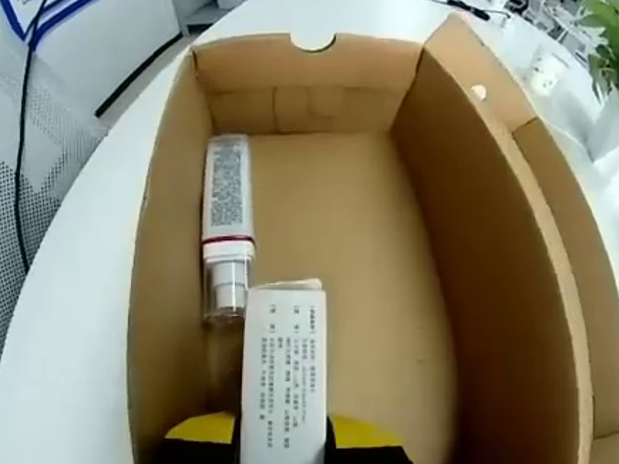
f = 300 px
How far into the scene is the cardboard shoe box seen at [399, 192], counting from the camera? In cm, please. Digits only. 19.6
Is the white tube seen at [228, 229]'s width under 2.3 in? yes
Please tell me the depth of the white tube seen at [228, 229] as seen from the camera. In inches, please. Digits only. 6.1
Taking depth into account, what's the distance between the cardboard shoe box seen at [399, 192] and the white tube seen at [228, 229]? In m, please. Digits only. 0.123
